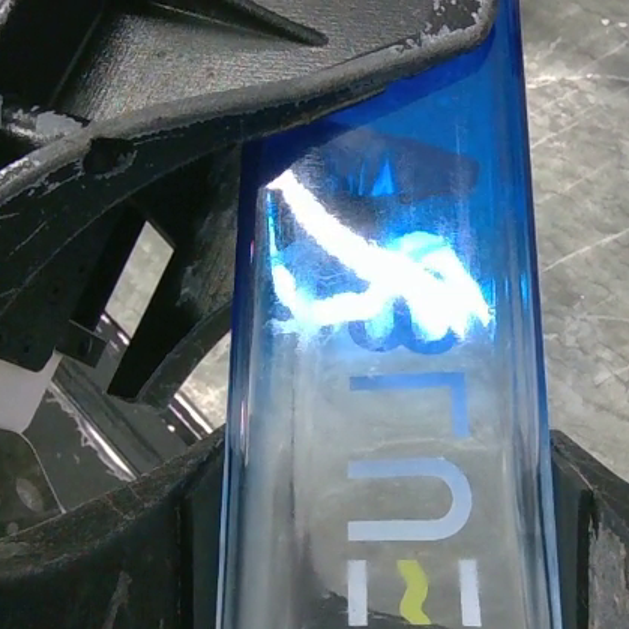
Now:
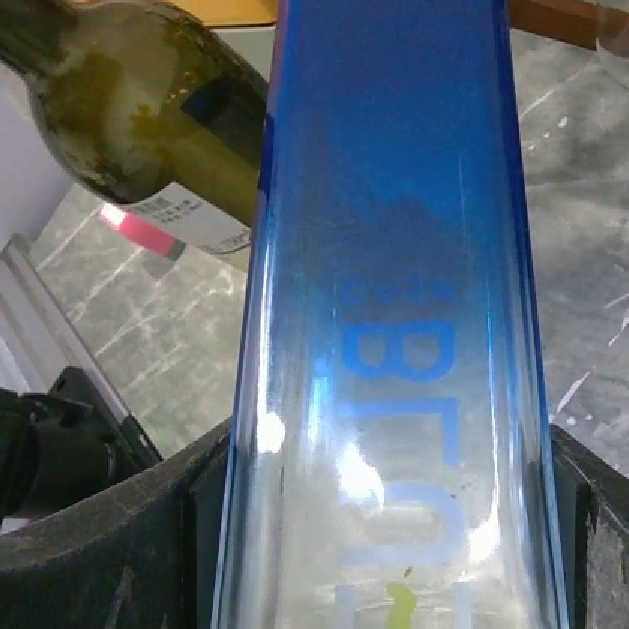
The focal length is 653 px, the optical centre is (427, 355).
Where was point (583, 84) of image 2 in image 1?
out of view
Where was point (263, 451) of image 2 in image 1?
moved
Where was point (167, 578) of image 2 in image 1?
on the gripper
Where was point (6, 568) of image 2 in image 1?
on the gripper
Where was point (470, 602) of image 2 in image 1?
moved
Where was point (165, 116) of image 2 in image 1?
out of view
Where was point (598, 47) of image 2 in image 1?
out of view
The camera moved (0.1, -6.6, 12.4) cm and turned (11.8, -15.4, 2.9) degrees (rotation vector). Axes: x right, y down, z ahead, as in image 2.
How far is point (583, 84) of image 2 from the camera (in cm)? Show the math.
Same point in image 1: out of view, so can't triangulate
Depth by eye ~ 36.4 cm
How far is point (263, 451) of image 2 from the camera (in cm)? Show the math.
Same point in image 1: it moved, so can't triangulate
Depth by eye ~ 11.6 cm
